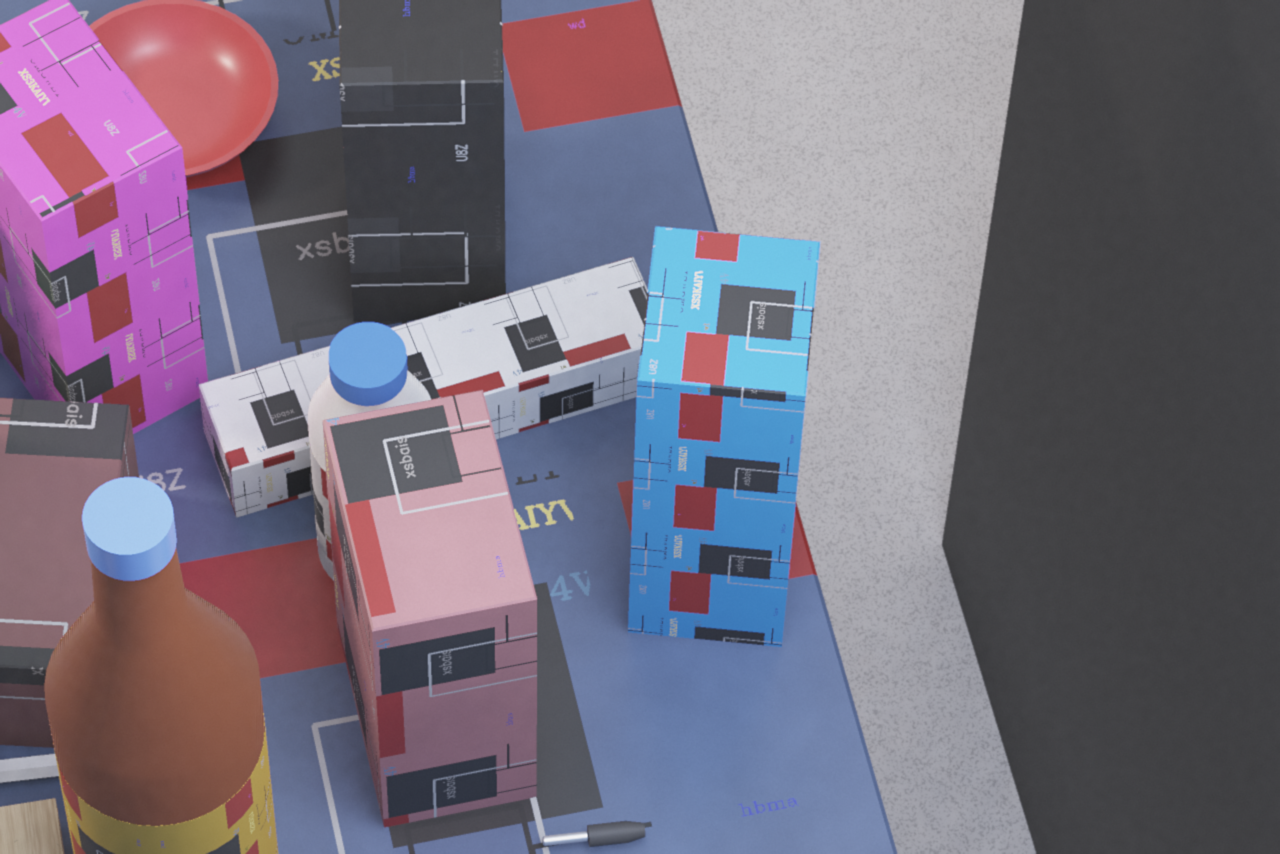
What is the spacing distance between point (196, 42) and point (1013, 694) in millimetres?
793

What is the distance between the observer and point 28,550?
1.76 meters

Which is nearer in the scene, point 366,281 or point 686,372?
point 686,372

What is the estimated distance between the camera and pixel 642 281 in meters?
1.87

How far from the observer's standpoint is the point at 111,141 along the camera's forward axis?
68.24 inches

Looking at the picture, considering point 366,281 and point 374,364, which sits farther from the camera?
point 366,281

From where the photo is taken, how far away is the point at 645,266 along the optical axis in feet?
6.30

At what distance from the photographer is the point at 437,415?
5.551 feet

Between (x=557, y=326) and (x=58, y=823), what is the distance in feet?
0.96

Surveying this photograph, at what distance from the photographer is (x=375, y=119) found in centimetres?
178.0

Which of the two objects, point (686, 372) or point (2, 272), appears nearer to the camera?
point (686, 372)

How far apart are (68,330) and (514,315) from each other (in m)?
0.19

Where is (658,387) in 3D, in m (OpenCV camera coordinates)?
(0.007, -0.015, 1.667)

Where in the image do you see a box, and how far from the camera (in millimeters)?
(719, 434), 1691 millimeters

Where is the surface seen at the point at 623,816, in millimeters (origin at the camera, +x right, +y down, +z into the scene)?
(-7, 154, 1781)

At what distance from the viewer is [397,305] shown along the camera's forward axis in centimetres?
189.2

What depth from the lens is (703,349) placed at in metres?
1.67

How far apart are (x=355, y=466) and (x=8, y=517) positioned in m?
0.17
